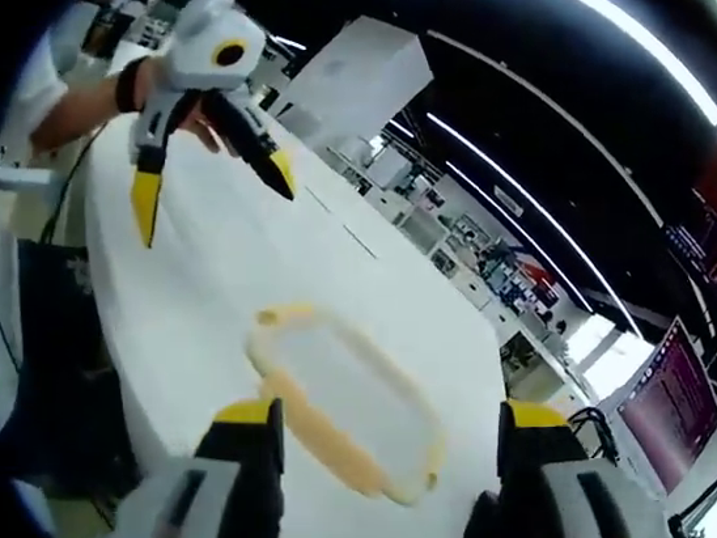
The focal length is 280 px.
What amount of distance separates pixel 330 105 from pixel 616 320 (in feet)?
20.067

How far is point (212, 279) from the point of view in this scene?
0.238 m

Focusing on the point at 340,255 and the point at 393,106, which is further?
the point at 393,106

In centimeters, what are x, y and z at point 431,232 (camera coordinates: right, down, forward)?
(66.4, -34.3, 246.8)

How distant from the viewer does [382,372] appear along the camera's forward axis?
0.305 metres

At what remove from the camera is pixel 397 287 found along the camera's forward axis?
59.8cm

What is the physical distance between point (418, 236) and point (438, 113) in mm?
3288

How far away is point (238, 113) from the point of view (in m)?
0.204

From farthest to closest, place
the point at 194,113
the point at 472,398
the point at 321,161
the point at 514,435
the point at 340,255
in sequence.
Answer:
the point at 321,161
the point at 340,255
the point at 472,398
the point at 194,113
the point at 514,435

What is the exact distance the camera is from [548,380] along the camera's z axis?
2.207m

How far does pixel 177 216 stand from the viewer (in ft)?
0.857

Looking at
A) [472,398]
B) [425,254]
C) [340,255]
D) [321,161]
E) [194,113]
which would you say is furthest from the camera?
[425,254]

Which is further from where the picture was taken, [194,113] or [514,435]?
[194,113]

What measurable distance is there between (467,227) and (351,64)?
3.364 metres

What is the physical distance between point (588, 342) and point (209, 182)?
596.9 centimetres

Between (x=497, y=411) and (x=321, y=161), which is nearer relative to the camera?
(x=497, y=411)

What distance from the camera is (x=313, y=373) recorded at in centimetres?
23.4

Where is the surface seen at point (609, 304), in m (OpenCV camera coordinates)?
(4.835, 0.622, 3.680)

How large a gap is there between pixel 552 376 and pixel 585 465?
310.7 centimetres

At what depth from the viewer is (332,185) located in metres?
1.044

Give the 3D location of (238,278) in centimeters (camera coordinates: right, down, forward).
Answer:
(-12.4, 0.8, 26.7)

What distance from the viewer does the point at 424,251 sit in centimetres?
247.1

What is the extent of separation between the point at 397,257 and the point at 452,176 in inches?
177.66
